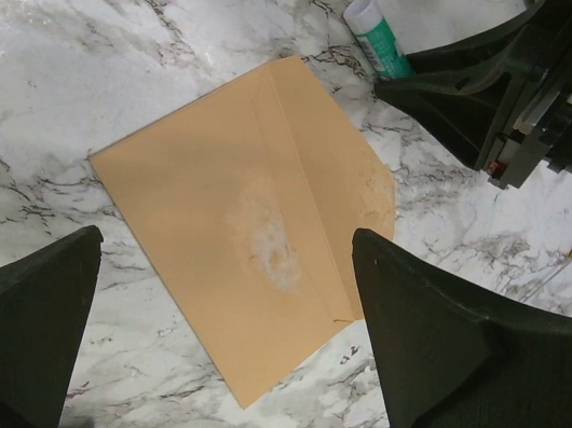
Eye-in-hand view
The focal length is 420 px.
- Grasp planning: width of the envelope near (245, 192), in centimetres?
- Around 15.3cm
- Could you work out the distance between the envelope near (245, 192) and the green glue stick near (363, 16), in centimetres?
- Around 12.5cm
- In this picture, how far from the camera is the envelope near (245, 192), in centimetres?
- Around 25.5cm
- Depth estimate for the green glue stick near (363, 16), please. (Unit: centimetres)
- Around 24.8cm
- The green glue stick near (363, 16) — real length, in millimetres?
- Around 55mm
